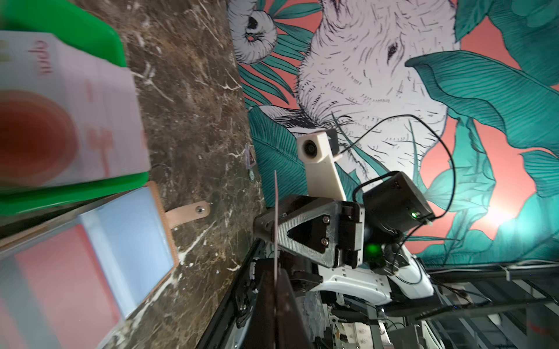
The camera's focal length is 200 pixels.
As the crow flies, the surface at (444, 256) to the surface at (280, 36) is 84.9 cm.
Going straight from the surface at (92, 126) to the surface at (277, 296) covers 15.9 cm.
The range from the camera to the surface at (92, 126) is 13.6 cm.
